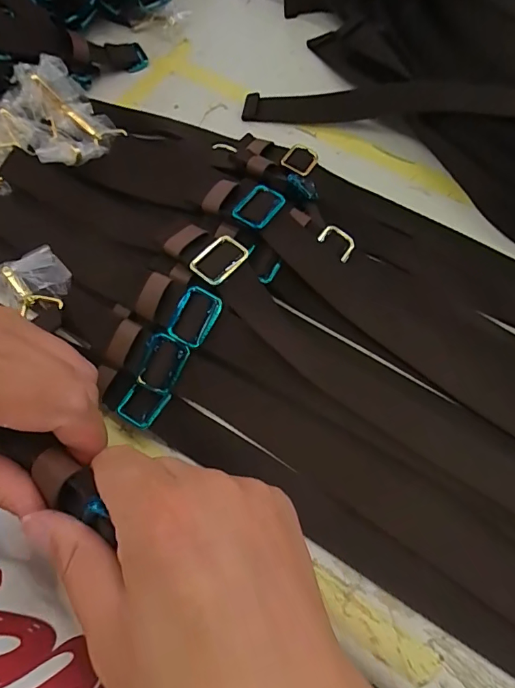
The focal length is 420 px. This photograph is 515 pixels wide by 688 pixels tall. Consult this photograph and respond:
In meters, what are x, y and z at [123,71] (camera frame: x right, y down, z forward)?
(-0.168, -0.341, 0.530)

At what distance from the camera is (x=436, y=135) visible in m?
0.425

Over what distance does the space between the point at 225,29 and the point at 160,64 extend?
0.106 m

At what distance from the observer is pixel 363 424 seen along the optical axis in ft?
1.096

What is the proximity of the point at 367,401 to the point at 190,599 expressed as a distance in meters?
0.236

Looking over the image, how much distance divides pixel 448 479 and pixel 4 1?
68.3 centimetres

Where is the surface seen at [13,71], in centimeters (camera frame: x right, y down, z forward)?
(-26.5, -29.5, 45.9)

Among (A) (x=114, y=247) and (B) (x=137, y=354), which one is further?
(A) (x=114, y=247)

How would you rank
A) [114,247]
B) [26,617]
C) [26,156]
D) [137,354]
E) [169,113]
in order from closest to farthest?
[26,617] → [137,354] → [114,247] → [26,156] → [169,113]

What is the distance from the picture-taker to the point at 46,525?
17.5cm

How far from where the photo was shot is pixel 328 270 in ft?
1.191

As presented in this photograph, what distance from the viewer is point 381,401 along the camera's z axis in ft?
1.110

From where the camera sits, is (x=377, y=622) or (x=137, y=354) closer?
(x=377, y=622)

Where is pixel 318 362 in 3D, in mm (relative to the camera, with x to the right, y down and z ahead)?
(50, 15, 349)

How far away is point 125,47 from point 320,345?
485mm

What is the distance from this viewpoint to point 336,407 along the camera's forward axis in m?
0.339

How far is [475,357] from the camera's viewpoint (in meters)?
0.326

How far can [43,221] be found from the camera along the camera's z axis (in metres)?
0.421

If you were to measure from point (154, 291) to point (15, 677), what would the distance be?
0.796ft

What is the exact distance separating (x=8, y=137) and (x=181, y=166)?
0.582ft

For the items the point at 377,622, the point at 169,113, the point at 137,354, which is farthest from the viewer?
the point at 169,113

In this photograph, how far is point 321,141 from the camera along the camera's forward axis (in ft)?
1.518

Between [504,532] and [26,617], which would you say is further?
[504,532]
